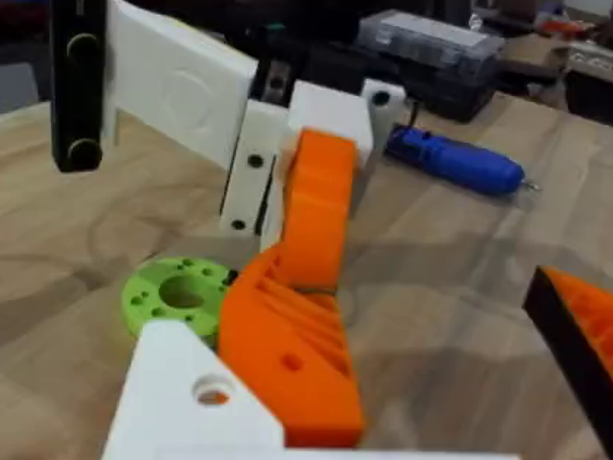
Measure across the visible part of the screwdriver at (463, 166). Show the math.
Physical size ~ 4.5 cm
Edges: (457, 184), (470, 146)
Apparent size = sqrt((470 - 457)**2 + (184 - 146)**2) = 40 px
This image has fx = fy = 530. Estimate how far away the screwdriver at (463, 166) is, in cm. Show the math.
Depth = focal length * physical size / apparent size = 530 * 4.5 / 40 = 59.6 cm
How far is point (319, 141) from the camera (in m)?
0.183
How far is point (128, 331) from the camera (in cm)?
38.0
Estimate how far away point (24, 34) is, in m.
1.628
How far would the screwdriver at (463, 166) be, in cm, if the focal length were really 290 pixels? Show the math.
Depth = focal length * physical size / apparent size = 290 * 4.5 / 40 = 32.6 cm
